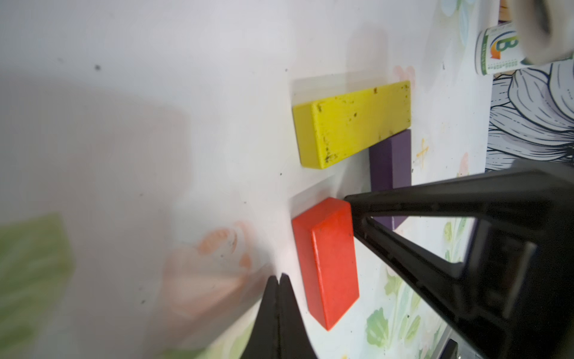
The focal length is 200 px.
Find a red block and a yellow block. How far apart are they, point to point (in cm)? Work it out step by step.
Red block: at (323, 226), depth ≈ 9.5 cm
Yellow block: at (341, 124), depth ≈ 9.5 cm
Offset in the image plane ≈ 4.6 cm
Depth offset = 9.5 − 9.5 = 0.0 cm
Total distance = √(offset in the image plane² + depth offset²) = √(4.6² + 0.0²) = 4.6 cm
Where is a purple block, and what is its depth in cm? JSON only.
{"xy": [389, 153], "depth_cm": 12.5}
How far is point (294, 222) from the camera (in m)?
0.10
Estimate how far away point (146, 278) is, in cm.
7.0
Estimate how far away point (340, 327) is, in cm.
14.2
